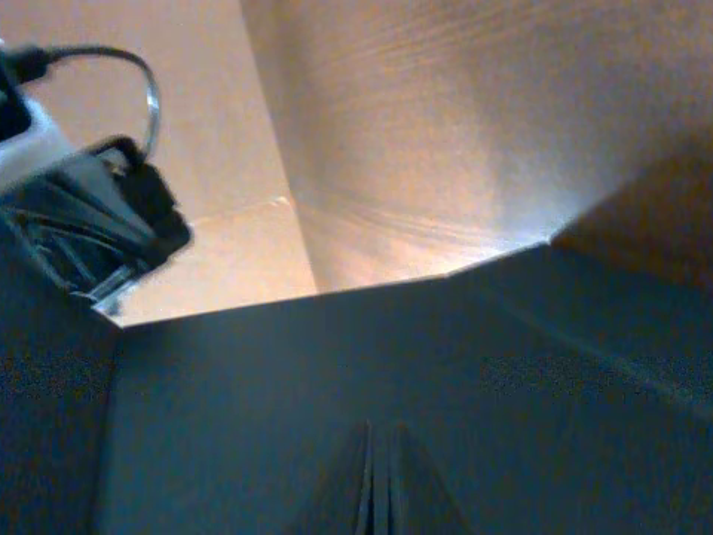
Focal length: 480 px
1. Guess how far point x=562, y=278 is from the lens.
About 26.1 cm.
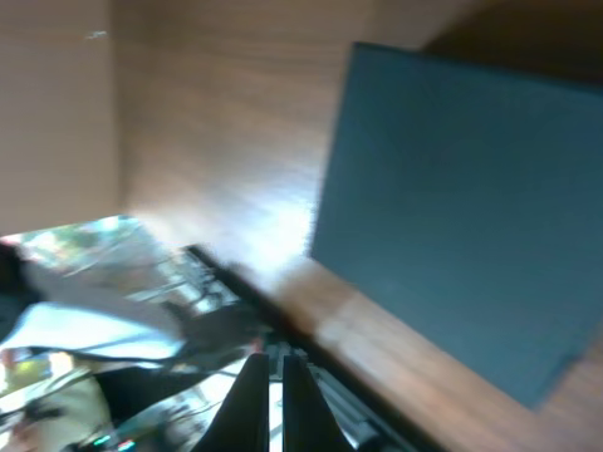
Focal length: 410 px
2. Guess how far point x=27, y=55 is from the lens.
About 71.1 cm.
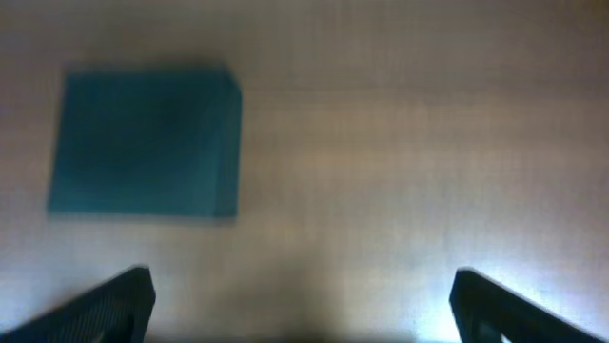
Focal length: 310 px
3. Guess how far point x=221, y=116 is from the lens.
About 35.5 cm.
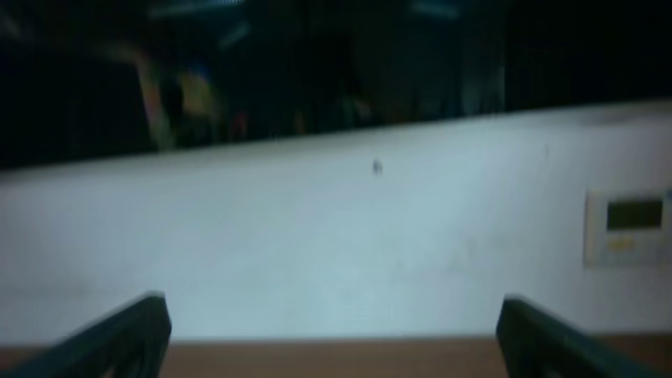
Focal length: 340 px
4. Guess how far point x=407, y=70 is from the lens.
About 58.1 cm.
